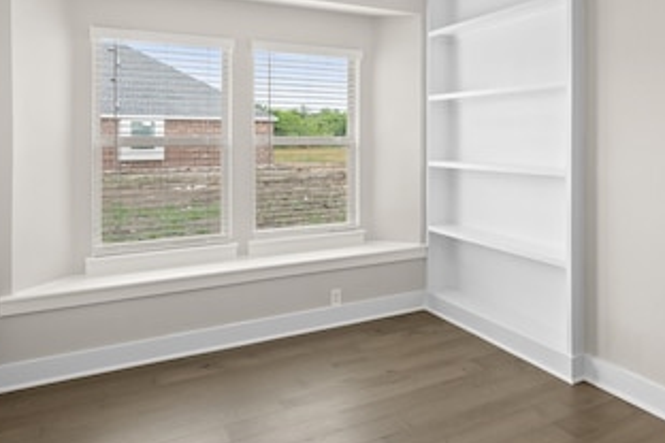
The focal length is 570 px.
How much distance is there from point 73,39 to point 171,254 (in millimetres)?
1516

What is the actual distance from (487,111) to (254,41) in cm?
177

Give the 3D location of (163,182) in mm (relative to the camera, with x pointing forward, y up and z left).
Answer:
(4086, 301, 1127)

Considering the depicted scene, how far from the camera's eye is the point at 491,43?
3.76 meters

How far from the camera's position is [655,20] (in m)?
2.50

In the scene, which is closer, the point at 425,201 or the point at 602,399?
the point at 602,399

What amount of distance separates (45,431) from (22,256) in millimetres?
1086

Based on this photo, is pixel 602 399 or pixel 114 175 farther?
pixel 114 175

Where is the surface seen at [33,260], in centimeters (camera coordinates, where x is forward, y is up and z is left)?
(367, -19, 171)

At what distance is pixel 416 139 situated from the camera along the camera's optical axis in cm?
434

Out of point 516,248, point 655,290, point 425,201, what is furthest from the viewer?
point 425,201

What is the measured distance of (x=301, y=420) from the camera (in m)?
2.89

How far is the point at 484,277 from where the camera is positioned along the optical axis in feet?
13.4

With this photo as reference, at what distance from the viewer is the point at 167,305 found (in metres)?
3.70

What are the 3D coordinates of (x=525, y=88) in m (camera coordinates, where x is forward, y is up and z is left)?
(3.18, 0.80, -1.16)

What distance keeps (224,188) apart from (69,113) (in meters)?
1.09

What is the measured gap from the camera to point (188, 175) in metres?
4.15

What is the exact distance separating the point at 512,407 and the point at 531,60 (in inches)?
81.2

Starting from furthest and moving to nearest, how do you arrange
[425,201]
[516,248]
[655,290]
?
[425,201], [516,248], [655,290]

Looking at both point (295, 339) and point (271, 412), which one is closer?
point (271, 412)

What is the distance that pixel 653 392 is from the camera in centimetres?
273

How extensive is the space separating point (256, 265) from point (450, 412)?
63.6 inches

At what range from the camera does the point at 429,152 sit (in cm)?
425
